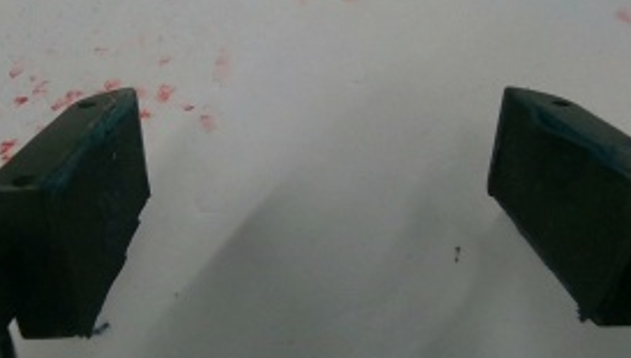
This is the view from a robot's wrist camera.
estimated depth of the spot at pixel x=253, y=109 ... 0.132 m
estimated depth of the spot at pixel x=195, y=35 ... 0.144 m
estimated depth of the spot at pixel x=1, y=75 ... 0.148 m
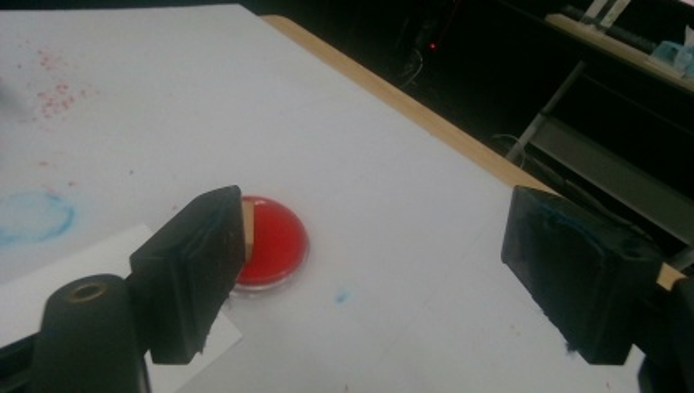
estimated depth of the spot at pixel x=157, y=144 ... 0.305 m
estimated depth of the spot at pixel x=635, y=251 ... 0.065 m
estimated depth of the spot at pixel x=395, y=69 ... 1.985 m
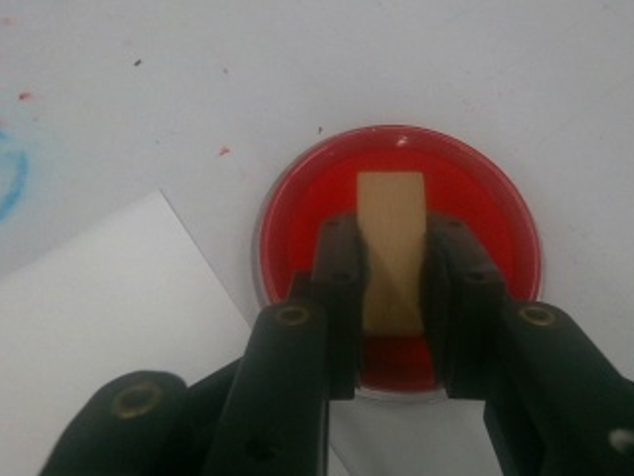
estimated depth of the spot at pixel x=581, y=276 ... 0.125 m
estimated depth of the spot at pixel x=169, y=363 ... 0.120 m
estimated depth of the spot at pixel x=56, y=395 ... 0.118 m
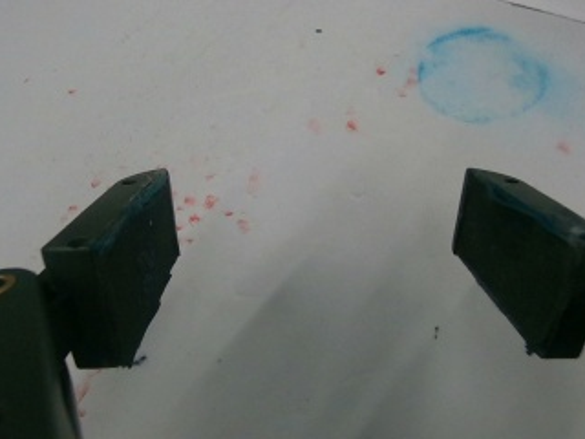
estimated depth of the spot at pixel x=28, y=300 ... 0.067 m
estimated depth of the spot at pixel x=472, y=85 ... 0.149 m
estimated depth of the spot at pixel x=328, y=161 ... 0.144 m
